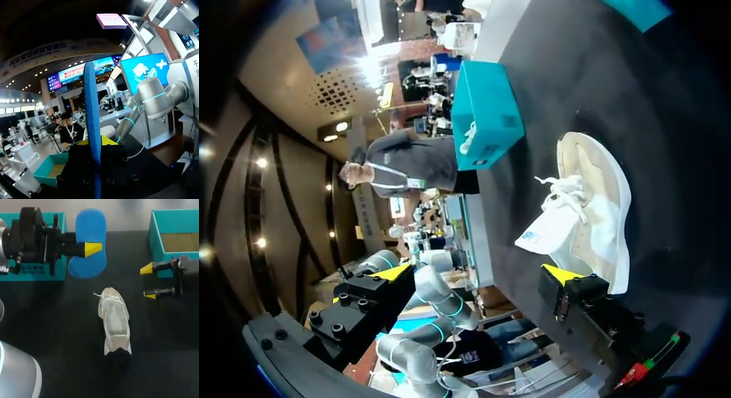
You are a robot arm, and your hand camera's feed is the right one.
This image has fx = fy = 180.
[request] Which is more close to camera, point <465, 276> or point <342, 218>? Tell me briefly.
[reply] I'd say point <465, 276>.
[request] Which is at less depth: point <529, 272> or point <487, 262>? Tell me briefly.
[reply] That's point <529, 272>.
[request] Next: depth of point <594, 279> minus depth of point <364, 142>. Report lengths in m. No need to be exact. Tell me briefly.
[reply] My estimate is -5.2 m.
